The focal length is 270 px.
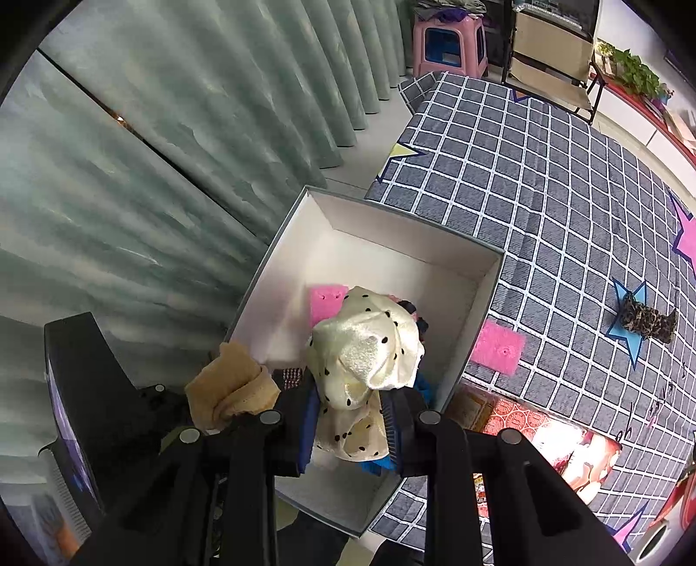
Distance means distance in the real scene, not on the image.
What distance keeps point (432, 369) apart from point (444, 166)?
0.271 m

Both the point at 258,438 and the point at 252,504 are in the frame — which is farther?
the point at 258,438

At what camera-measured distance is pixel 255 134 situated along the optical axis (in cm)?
61.8

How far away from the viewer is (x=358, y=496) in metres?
0.236

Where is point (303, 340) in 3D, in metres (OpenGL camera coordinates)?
(-0.056, -0.052, -0.318)

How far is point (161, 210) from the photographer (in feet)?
1.689

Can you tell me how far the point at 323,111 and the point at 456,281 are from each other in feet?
2.854

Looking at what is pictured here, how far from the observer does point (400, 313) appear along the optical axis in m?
0.117

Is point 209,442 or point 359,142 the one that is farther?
point 359,142

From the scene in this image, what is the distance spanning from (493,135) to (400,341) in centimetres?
39.9

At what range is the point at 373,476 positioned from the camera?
26.1cm

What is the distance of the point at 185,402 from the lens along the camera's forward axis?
0.153 m

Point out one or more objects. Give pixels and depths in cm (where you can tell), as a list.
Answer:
- grey checked cloth (566, 209): 27.2 cm
- leopard-print scrunchie (646, 322)
- cream dotted fabric (366, 348): 10.1 cm

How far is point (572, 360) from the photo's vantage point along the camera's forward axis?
23.7cm

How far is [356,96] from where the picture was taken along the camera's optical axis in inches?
33.96

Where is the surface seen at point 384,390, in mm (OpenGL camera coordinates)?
(14, -38, -103)

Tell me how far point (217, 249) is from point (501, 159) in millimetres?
775
